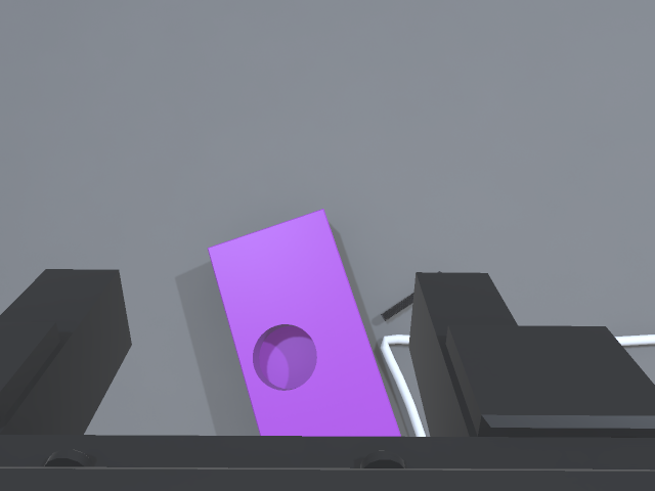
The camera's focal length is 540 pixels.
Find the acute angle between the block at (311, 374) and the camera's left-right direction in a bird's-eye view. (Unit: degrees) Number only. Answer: 72
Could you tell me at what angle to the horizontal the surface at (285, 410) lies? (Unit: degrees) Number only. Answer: 0
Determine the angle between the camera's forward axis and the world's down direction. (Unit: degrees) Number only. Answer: 13
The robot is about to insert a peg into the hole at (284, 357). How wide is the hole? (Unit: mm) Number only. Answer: 27
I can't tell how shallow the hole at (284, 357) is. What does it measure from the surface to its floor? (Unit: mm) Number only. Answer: 13
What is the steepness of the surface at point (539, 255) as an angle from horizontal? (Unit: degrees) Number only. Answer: 0
